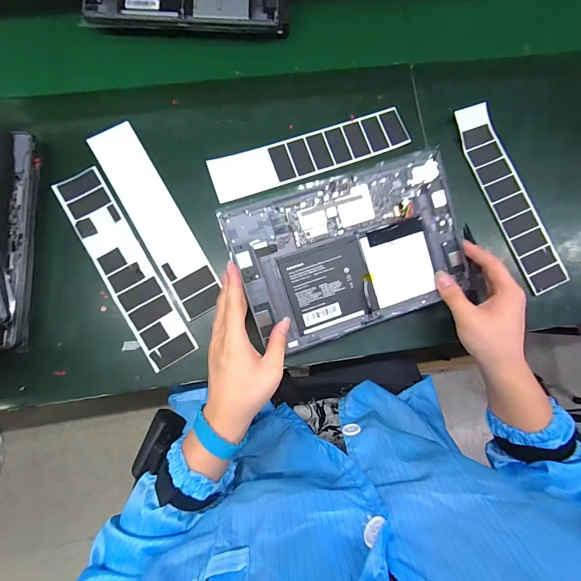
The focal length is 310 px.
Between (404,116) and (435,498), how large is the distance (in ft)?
1.455

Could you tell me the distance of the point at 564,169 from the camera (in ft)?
1.444

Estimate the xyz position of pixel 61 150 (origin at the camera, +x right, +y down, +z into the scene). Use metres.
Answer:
(-0.290, -0.177, 0.396)

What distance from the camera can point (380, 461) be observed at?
288mm

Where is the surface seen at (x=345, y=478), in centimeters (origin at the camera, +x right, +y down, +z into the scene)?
(4.8, 16.5, 27.5)

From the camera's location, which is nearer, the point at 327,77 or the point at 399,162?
the point at 399,162

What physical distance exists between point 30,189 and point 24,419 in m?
1.006

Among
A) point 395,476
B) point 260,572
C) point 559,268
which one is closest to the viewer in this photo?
point 260,572

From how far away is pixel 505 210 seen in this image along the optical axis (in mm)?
422

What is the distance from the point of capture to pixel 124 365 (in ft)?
1.230

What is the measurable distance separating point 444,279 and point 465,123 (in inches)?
8.98

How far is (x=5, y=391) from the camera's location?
1.183 ft

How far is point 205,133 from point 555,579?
51.5 centimetres

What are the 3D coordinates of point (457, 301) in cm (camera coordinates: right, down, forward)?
(18.5, 1.2, 34.7)

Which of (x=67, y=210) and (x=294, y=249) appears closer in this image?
(x=294, y=249)

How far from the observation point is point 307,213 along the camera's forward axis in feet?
1.136

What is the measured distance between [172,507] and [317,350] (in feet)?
0.730

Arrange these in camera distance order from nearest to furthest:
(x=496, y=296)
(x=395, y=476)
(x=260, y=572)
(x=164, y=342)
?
(x=260, y=572) < (x=395, y=476) < (x=496, y=296) < (x=164, y=342)

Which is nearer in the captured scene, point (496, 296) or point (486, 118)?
point (496, 296)

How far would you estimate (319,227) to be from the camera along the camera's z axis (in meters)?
0.349

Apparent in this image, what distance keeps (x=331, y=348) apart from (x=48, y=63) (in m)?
0.560

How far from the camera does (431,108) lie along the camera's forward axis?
439 millimetres

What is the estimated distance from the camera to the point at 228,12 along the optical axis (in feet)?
1.378
